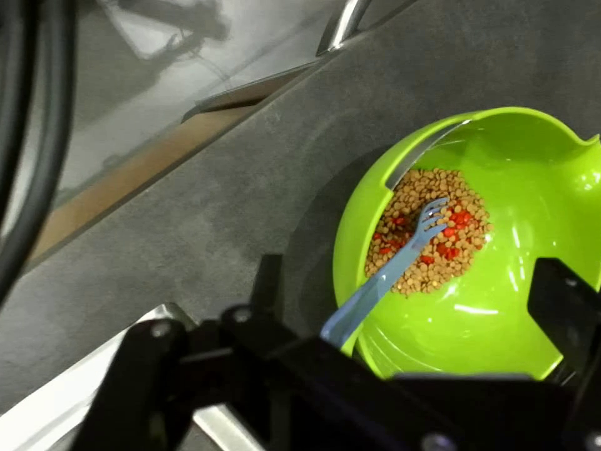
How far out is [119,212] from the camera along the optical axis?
269 mm

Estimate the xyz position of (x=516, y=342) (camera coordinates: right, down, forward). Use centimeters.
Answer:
(15.3, 8.3, 31.7)

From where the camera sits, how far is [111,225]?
0.268 meters

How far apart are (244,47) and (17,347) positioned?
0.963 metres

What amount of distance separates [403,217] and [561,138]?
108 mm

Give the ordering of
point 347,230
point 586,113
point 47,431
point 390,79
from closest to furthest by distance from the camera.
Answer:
point 347,230, point 47,431, point 390,79, point 586,113

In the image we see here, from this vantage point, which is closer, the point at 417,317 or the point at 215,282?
the point at 215,282

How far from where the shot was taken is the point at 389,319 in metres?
0.330

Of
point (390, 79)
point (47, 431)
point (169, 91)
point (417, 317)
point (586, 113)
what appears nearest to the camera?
point (47, 431)

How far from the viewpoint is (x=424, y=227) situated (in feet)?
1.038

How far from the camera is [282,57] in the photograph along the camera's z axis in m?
1.129

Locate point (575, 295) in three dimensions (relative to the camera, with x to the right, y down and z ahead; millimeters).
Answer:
(80, 20, 129)

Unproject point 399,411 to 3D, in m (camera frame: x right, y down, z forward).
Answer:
(0.016, 0.030, 0.074)

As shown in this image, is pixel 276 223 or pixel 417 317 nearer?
pixel 276 223

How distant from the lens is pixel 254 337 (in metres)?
0.106

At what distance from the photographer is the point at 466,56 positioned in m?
0.331

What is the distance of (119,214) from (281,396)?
0.206 meters

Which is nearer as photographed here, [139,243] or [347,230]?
[347,230]

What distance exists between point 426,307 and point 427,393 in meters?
0.267

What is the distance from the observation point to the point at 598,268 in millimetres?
292

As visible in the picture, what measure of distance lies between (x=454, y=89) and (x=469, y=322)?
17.5 centimetres

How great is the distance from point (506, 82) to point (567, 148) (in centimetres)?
9.6

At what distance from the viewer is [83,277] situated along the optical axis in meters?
0.268
